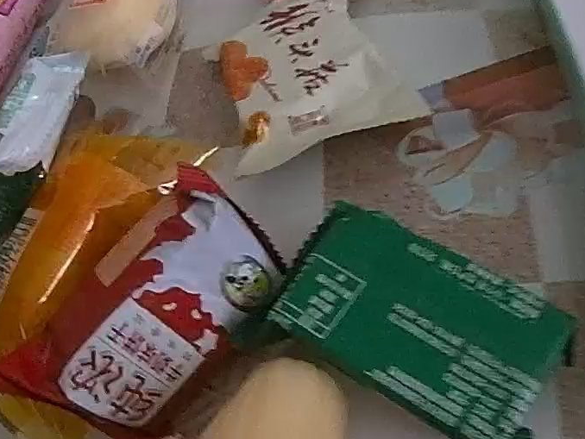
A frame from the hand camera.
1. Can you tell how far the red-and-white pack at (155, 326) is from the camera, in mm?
Looks like 130 mm.
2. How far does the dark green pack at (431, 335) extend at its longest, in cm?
Roughly 7.2 cm at its longest.
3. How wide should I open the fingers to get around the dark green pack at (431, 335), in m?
Something like 0.040 m.
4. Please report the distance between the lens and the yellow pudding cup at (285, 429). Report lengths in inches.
4.7 in, roughly.
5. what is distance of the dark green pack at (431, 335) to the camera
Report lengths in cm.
12.7 cm from the camera.
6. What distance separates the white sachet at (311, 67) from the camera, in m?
That's 0.170 m.
